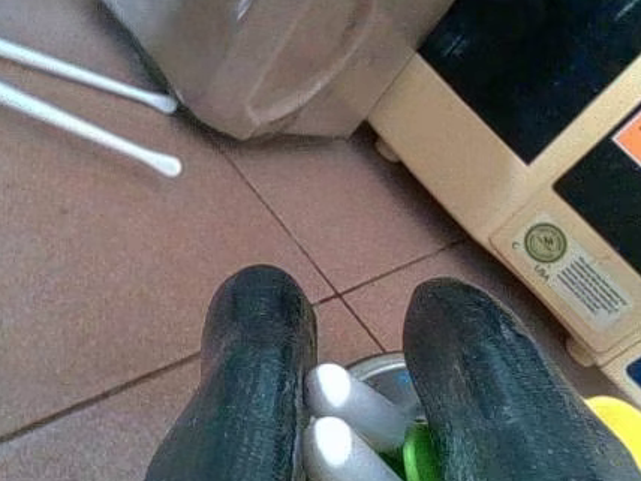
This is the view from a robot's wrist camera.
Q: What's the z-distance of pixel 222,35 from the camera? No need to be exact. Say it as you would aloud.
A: Twenty-four centimetres.
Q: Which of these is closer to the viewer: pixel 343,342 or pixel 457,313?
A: Pixel 457,313.
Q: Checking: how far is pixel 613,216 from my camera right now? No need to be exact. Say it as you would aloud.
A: Twenty-seven centimetres.
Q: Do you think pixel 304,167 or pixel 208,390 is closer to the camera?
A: Pixel 208,390.
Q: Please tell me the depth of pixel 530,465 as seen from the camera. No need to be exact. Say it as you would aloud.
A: Six centimetres.
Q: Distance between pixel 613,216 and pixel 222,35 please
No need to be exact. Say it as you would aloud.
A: Nineteen centimetres.
